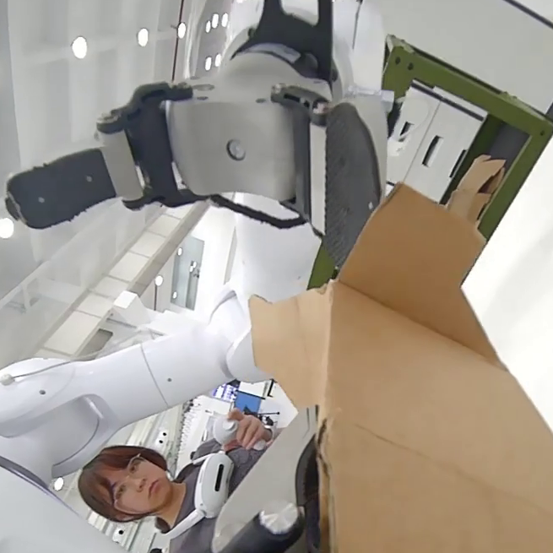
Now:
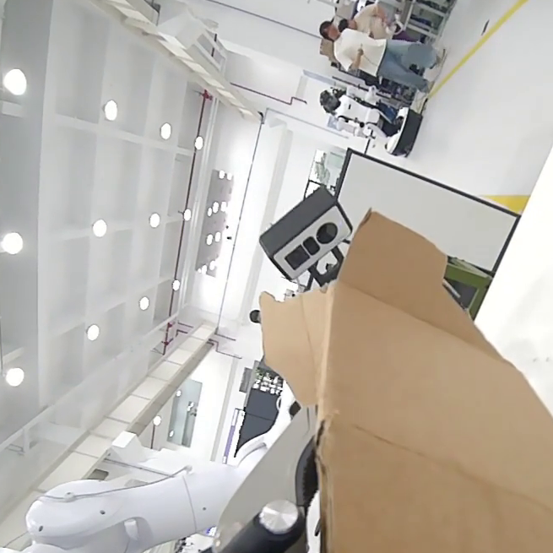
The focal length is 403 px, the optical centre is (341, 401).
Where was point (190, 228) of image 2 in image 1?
[185, 48]
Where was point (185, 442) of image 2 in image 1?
[189, 305]
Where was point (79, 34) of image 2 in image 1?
out of view
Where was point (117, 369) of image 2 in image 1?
[113, 221]
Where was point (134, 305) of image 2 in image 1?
hidden
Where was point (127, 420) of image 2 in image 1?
[127, 279]
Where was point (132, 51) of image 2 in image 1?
out of view
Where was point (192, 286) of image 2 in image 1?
hidden
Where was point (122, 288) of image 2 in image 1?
hidden
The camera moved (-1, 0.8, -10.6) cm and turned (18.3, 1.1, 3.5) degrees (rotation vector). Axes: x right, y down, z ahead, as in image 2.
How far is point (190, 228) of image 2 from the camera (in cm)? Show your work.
In image 1: (185, 48)
Lens distortion: too large to triangulate
Depth by eye ≈ 724.3 cm
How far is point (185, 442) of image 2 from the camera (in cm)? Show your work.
In image 1: (189, 305)
Lens distortion: small
Without the rotation = (189, 305) rotated by (-18.3, -1.1, -3.5) degrees = (182, 445)
Parallax in x = 182 - 185 = -3 px, too small to triangulate
Depth by eye ≈ 682.4 cm
